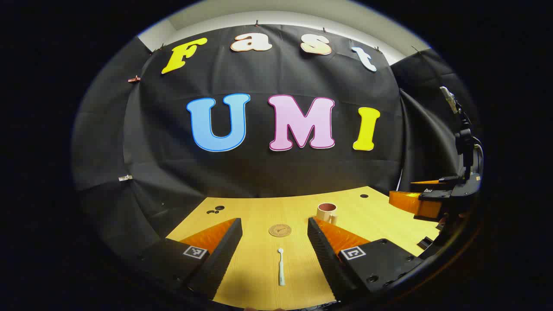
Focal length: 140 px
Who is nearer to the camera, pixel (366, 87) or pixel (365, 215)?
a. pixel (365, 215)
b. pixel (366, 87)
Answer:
a.
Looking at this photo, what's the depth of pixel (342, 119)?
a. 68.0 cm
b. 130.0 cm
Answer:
a.
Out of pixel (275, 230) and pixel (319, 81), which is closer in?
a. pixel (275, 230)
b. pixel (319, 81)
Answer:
a.
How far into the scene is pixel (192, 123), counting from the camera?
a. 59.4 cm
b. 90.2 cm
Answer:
a.
